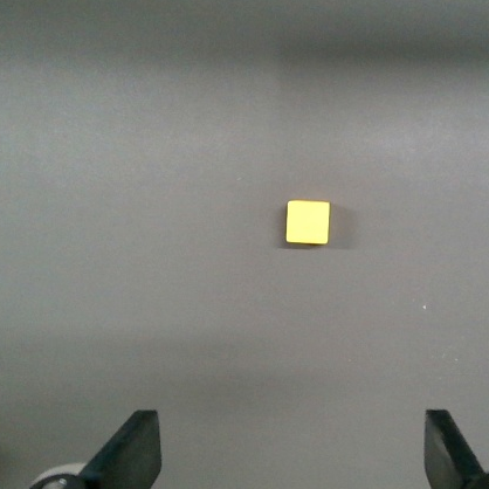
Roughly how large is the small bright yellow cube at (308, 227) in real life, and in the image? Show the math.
Physical size ≈ 5.1 cm
Opposite edges: (308, 201), (308, 243)
Size in the image = 243 - 201 = 42 px
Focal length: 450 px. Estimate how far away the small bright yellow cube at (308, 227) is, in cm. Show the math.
Distance from the camera = focal length · physical size / size in the image = 450 · 5.1 / 42 = 54.6 cm
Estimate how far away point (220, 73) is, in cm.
57.6
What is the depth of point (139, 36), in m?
0.57
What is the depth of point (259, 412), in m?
0.64
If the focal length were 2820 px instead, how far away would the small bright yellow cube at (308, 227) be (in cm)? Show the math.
Distance from the camera = focal length · physical size / size in the image = 2820 · 5.1 / 42 = 342.4 cm
